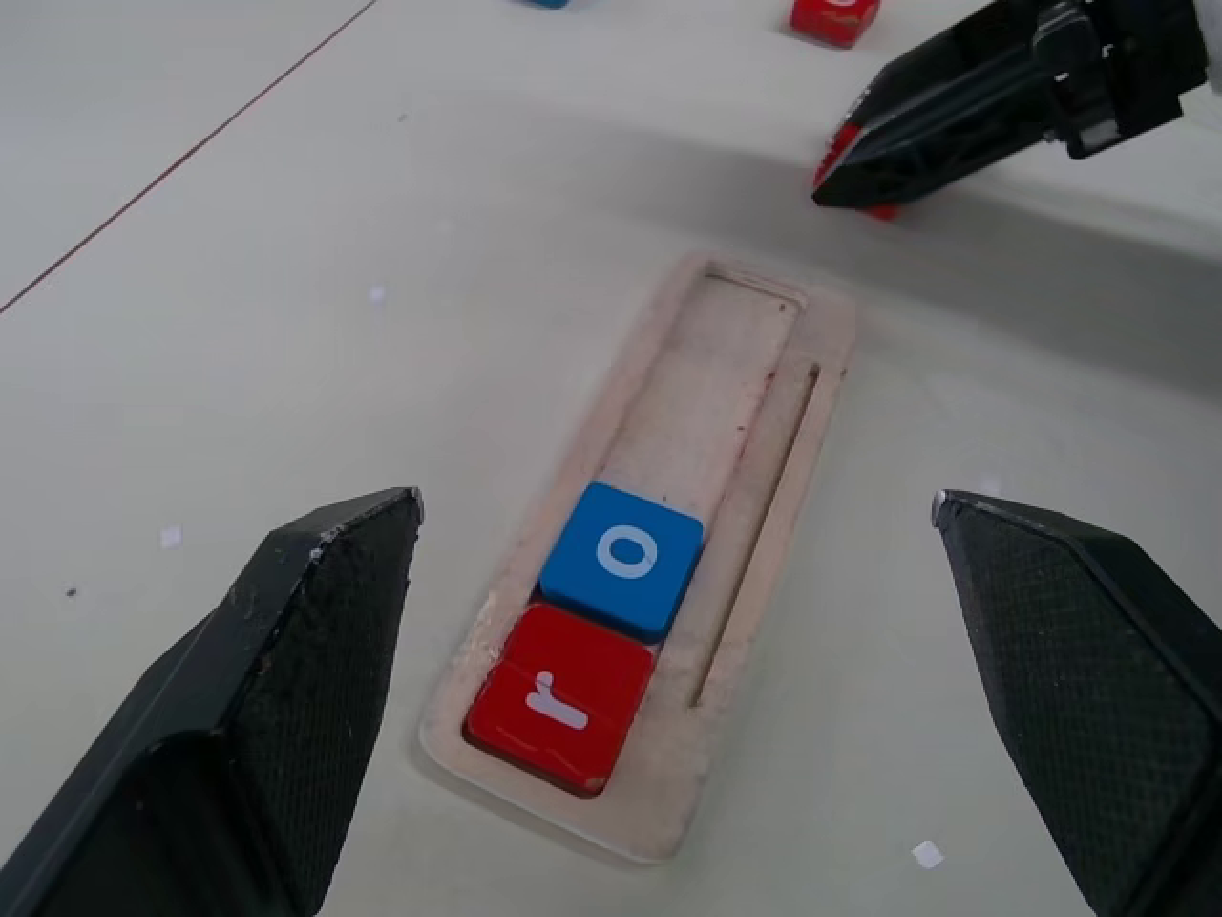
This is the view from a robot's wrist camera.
1. Judging by true size rather than image size, which is smaller: the wooden tray seen at (711, 415) or the blue block seen at (621, 562)?
blue block
2. In camera-relative terms, what left/right, up/down and forward/back movement carries the blue block seen at (621, 562) to the position of the wooden tray seen at (711, 415)? I need it in cm. Positive means right and up and forward.
[+2.5, +3.6, +3.3]
